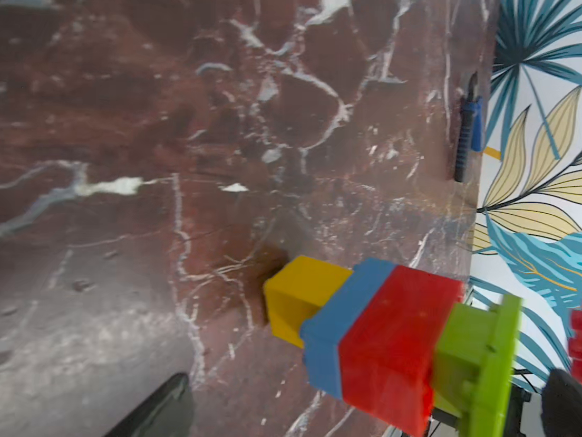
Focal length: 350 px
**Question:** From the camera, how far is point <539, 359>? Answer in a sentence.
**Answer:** The depth at point <539, 359> is 0.698 metres.

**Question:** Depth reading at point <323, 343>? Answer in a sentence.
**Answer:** The camera is separated from point <323, 343> by 0.161 metres.

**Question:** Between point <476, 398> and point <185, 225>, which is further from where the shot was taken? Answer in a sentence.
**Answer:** Between point <185, 225> and point <476, 398>, the one lying at greater depth is point <185, 225>.

